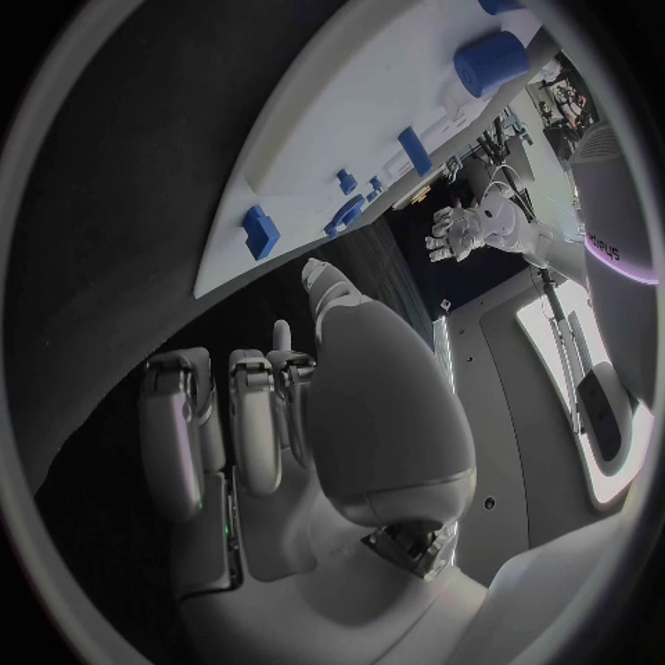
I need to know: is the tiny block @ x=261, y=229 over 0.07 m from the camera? Yep.
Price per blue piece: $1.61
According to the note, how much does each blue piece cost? $1.61 per piece
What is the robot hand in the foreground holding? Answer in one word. Nothing
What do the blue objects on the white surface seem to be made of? Plastic, by the look of it
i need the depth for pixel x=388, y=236 It's about 2.36 m away.
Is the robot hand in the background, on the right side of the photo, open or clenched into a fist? The hand in the background is open with its fingers spread.
